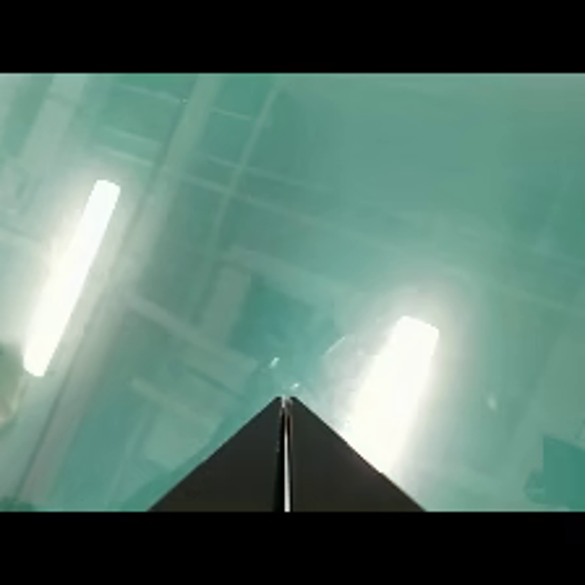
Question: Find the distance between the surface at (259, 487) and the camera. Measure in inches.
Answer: ~4.4 inches

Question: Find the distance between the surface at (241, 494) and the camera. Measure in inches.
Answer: ~4.3 inches

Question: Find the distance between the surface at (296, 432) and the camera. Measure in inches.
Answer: ~5.6 inches

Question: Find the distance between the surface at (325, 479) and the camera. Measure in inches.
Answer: ~4.7 inches

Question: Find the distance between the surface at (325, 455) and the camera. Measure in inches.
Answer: ~5.1 inches

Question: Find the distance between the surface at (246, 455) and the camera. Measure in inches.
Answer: ~5.0 inches

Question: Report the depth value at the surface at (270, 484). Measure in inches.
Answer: ~4.5 inches

